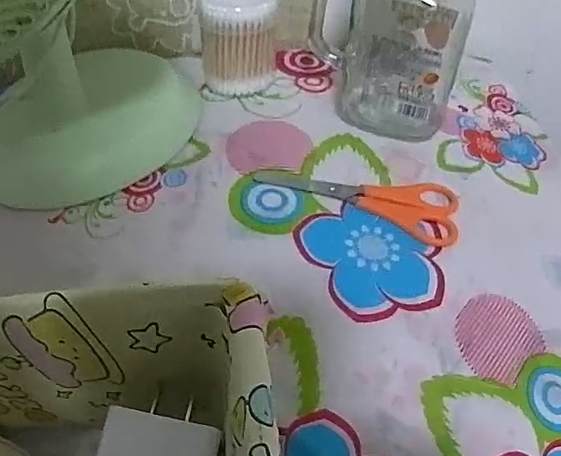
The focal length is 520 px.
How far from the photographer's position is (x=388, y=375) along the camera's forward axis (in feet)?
0.775

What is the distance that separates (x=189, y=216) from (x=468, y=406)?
186 mm

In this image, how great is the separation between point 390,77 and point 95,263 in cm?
21.2

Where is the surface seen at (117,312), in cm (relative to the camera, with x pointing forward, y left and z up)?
(14.9, 4.9, -2.4)

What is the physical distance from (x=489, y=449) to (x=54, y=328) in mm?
194

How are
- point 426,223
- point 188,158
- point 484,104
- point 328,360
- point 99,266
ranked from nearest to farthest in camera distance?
1. point 328,360
2. point 99,266
3. point 426,223
4. point 188,158
5. point 484,104

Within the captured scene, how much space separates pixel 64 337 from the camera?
0.151 meters

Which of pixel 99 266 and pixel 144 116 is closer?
pixel 99 266

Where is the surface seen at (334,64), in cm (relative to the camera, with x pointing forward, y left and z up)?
(42.4, -4.4, 14.0)

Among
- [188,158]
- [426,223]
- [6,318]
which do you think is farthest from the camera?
[188,158]

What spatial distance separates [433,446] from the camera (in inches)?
8.35

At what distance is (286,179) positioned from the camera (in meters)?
0.324

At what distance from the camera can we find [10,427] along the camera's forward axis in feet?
0.612

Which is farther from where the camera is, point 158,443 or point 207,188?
point 207,188

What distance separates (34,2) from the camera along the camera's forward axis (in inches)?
7.60

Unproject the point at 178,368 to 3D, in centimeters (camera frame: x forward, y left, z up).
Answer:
(17.1, 3.6, -4.8)

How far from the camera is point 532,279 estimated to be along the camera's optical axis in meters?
0.280

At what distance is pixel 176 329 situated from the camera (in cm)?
15.6

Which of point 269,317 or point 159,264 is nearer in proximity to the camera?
point 269,317

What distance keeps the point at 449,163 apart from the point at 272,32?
0.156 meters

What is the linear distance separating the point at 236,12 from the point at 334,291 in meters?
0.207

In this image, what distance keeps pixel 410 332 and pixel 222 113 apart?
20.9cm

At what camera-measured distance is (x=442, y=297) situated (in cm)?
26.8
